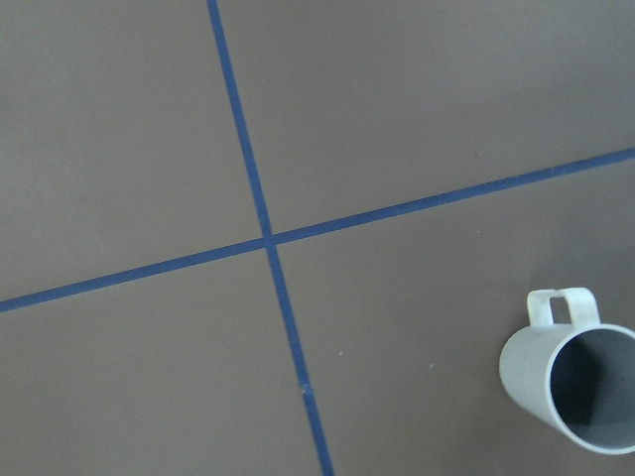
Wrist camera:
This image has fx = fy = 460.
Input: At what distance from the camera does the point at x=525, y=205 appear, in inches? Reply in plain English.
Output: The z-distance from the camera to the point at x=525, y=205 is 16 in.
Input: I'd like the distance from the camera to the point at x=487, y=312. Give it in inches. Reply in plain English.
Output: The camera sees the point at x=487, y=312 at a depth of 16 in.
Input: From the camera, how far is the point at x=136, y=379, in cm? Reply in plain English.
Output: Seen from the camera, the point at x=136, y=379 lies at a depth of 40 cm.
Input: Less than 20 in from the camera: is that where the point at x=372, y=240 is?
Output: Yes.
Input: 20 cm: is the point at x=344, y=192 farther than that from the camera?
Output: Yes.
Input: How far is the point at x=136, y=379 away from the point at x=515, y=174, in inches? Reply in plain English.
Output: The segment joining the point at x=136, y=379 and the point at x=515, y=174 has a length of 15 in.
